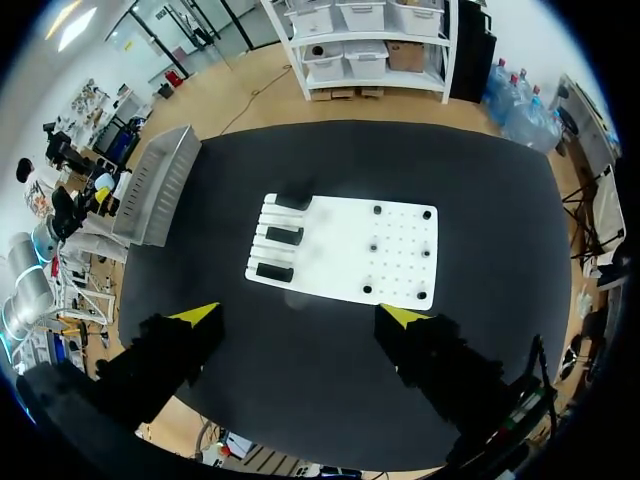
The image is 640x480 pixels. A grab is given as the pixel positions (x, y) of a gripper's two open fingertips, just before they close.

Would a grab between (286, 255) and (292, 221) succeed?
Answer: Yes

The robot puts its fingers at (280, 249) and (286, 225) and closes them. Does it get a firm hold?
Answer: Yes

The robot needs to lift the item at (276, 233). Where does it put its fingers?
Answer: [[285, 250], [291, 225]]

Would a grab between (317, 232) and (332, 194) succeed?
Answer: No

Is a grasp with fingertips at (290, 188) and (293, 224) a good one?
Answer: Yes

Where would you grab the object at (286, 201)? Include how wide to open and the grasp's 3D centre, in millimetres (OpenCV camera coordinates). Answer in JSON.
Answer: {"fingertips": [[294, 222], [302, 188]], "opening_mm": 63, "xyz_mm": [-15, -47, 347]}

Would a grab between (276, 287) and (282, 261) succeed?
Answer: Yes

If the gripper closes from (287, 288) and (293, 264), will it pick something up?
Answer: Yes

